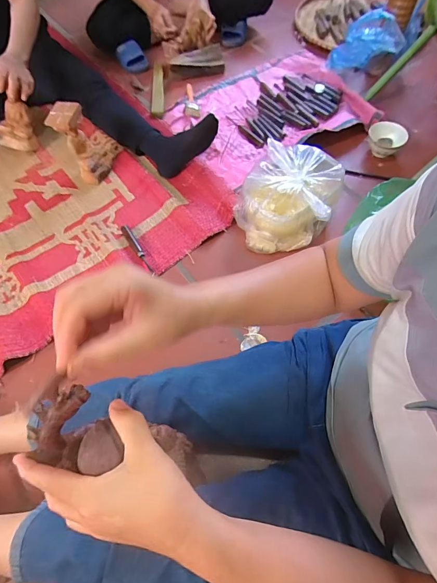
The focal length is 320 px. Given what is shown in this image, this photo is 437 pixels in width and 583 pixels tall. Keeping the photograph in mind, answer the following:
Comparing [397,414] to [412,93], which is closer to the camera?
[397,414]

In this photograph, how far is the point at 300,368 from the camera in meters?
0.479

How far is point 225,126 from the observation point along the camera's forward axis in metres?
1.034

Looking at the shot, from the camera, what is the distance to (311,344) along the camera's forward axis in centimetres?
49.8

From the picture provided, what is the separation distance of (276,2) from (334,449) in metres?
1.575

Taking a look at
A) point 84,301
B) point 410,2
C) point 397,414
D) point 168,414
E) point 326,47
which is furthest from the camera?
point 326,47

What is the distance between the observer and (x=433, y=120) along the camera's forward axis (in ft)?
3.500

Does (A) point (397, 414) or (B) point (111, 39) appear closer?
(A) point (397, 414)

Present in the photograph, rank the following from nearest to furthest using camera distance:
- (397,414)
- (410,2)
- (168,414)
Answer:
(397,414)
(168,414)
(410,2)

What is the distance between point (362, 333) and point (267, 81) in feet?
3.375

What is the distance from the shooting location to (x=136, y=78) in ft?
3.844

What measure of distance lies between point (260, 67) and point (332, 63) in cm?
24.6

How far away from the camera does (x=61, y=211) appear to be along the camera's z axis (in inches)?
36.38

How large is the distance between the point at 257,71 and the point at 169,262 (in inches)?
31.38

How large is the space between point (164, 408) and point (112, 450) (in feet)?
0.760

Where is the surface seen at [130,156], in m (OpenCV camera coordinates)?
(-0.260, -0.397, 0.993)

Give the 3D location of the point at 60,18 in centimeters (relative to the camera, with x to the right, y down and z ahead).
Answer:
(-71.0, -122.3, 154.8)

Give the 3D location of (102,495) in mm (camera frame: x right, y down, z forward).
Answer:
(-84, 151, 231)

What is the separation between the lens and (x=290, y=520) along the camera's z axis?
38.0 cm

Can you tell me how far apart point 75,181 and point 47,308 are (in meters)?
0.420

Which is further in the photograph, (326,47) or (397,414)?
(326,47)

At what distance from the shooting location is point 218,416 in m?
0.477

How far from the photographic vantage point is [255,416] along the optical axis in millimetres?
478
